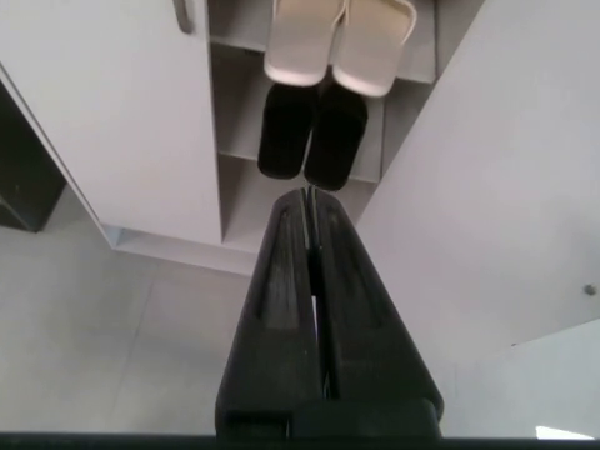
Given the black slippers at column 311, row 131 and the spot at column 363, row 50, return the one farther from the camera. the black slippers at column 311, row 131
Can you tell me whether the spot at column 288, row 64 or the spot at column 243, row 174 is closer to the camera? the spot at column 288, row 64
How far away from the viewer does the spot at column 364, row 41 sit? 51.1 cm
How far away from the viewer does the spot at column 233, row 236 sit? 90.7 cm
